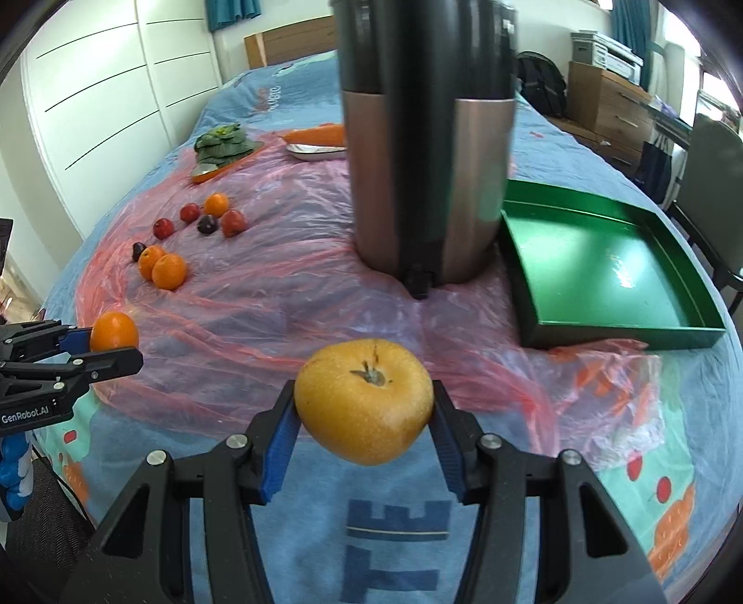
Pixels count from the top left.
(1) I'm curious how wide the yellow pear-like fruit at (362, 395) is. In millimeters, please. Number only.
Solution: 49
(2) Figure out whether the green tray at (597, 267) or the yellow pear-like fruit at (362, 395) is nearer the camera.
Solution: yellow pear-like fruit
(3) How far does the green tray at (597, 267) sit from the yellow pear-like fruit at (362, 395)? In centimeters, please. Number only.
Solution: 29.3
